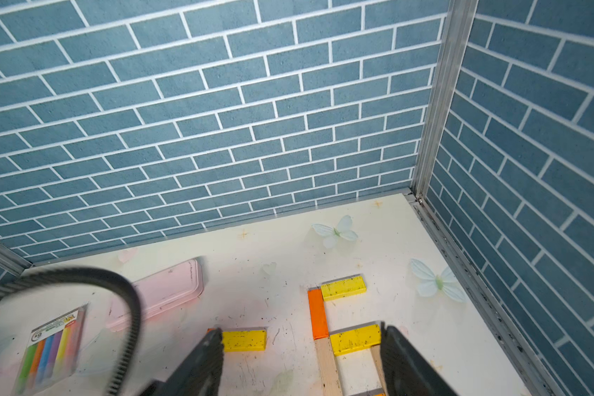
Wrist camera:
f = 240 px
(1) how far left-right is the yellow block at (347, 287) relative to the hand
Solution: Approximately 10.5 cm right.
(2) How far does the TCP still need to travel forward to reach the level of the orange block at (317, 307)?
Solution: Around 27.7 cm to go.
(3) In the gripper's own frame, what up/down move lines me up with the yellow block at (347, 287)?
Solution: You'd move 28.4 cm down.
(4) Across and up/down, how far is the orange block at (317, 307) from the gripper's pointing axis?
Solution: You'd move 4.1 cm right and 30.3 cm down.
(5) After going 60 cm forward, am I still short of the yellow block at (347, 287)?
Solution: No
